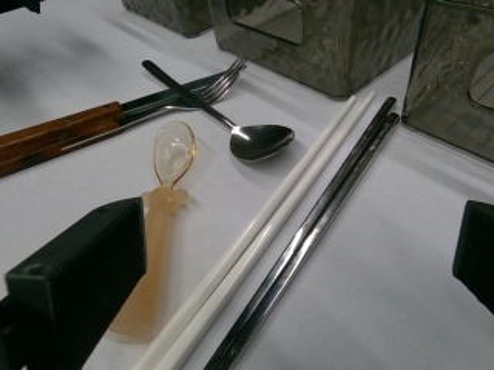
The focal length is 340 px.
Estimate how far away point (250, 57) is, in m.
0.286
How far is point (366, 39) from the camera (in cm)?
21.6
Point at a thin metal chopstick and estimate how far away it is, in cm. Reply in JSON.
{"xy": [314, 227], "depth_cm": 16.8}
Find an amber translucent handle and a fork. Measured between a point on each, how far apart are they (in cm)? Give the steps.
Amber translucent handle: pixel (135, 322), depth: about 13.4 cm
Fork: pixel (11, 151), depth: about 22.4 cm
Gap across the image: about 14.1 cm
Depth gap = 22.4 - 13.4 = 9.0 cm
Distance = sqrt(gap across the image^2 + depth gap^2) = sqrt(14.1^2 + 9.0^2) = 16.7 cm
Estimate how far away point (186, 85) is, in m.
0.269
